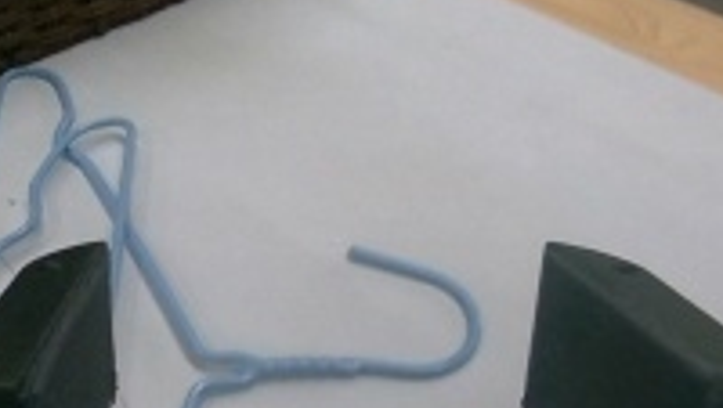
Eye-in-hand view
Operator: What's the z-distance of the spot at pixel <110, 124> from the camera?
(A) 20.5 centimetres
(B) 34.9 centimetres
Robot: B
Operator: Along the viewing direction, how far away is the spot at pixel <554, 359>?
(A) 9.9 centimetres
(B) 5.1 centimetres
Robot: A
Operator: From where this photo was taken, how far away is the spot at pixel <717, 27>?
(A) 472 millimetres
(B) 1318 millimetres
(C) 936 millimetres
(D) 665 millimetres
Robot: A
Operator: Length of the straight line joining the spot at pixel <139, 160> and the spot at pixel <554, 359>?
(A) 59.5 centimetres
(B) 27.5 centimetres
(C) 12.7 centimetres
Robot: B
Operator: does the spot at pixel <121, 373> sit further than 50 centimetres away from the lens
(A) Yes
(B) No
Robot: B
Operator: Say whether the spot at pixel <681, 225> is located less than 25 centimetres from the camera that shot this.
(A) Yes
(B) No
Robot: B
